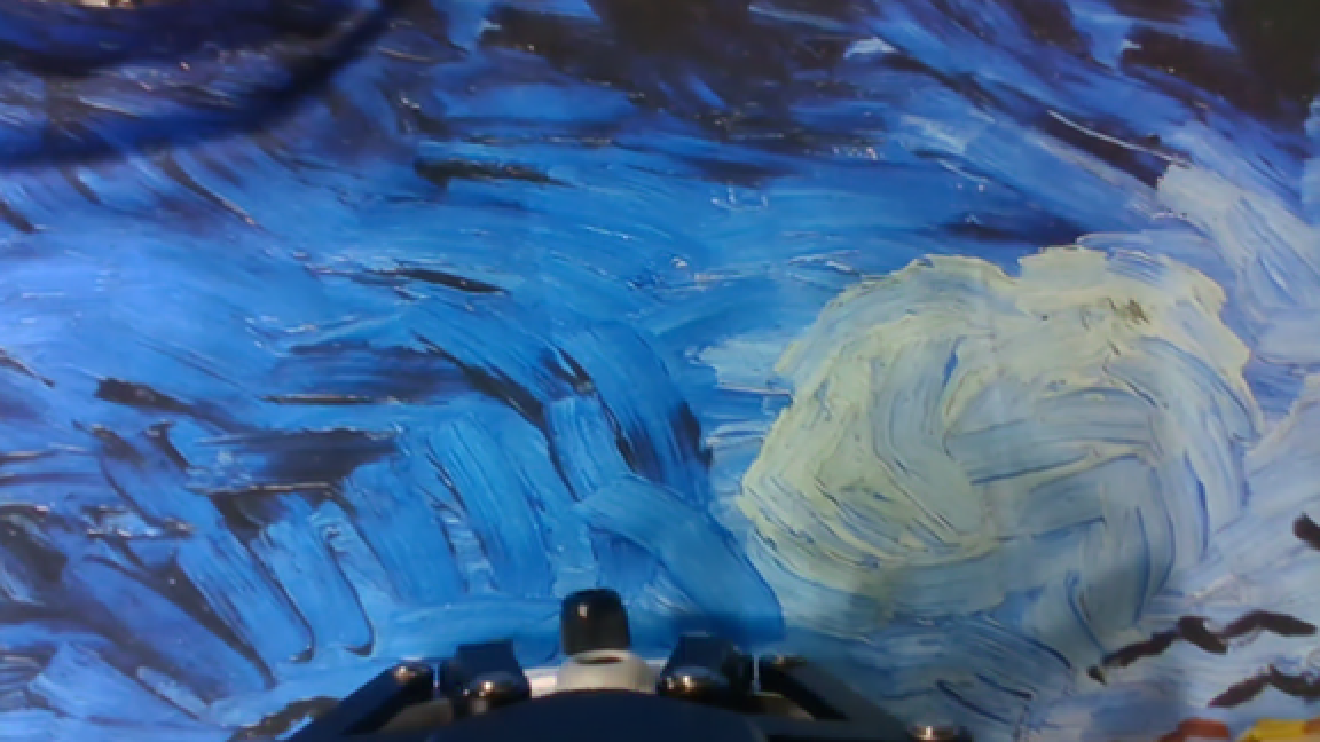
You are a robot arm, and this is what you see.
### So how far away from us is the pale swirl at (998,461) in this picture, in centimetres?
43.1 centimetres

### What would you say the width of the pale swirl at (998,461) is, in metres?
0.197 metres

